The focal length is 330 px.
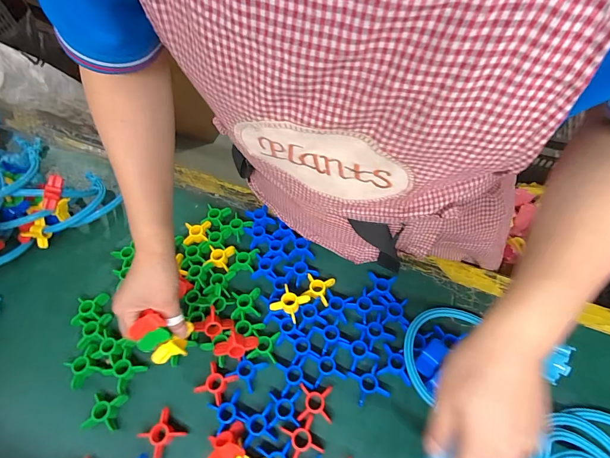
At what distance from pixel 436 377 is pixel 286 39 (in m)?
0.394

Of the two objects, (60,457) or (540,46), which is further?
(60,457)

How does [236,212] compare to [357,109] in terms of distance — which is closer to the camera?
[357,109]

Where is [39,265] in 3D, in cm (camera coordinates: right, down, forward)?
(-43.4, 6.0, 54.3)

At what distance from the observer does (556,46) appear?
0.129m

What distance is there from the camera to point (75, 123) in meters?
1.278

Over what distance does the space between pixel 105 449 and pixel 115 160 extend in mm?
337

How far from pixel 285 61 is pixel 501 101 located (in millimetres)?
104

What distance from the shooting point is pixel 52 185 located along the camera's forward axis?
527 mm

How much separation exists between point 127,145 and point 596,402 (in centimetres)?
61.1

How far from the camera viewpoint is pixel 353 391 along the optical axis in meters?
0.424

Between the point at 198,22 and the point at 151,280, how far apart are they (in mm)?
276

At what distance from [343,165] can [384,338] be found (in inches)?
11.51

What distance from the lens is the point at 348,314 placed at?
48.3 centimetres

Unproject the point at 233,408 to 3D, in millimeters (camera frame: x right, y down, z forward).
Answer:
(-86, 218, 404)

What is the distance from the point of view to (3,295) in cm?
50.8

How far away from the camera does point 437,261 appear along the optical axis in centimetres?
51.2

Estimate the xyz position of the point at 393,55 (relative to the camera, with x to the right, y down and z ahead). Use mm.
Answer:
(41, -81, 155)

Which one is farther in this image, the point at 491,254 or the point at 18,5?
the point at 18,5

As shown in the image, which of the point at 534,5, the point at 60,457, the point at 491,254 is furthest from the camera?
the point at 491,254

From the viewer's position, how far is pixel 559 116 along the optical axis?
15.1 cm

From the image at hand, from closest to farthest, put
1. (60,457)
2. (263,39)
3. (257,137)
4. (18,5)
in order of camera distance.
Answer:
(263,39)
(257,137)
(60,457)
(18,5)

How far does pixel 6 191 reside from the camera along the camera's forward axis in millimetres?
510
